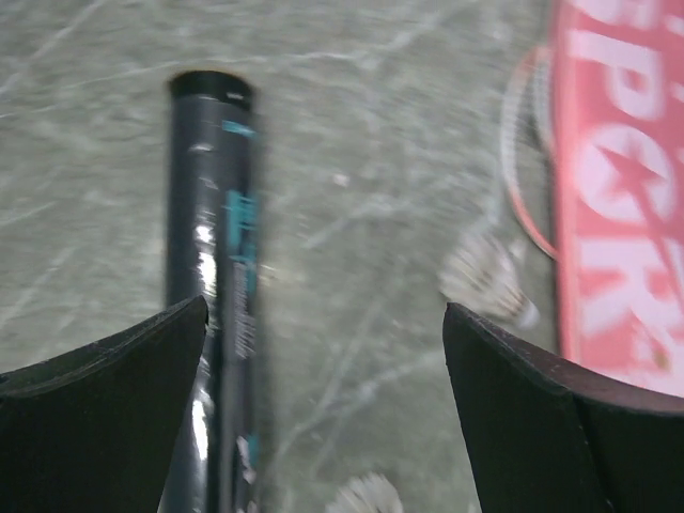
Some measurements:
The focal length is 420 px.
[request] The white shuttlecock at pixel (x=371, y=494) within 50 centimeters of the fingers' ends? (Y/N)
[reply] Y
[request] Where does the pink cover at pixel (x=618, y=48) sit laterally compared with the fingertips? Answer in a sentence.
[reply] I need to move sideways to line up with the pink cover, and the move is 26.4 centimeters right.
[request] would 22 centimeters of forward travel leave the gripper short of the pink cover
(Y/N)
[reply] Y
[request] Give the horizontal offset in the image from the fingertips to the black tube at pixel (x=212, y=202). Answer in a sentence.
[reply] I need to move sideways to line up with the black tube, and the move is 8.4 centimeters left.
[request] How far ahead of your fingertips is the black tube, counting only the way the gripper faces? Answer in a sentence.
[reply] The black tube lies ahead of the gripper tips, along the gripper axis, by 13.0 centimeters.
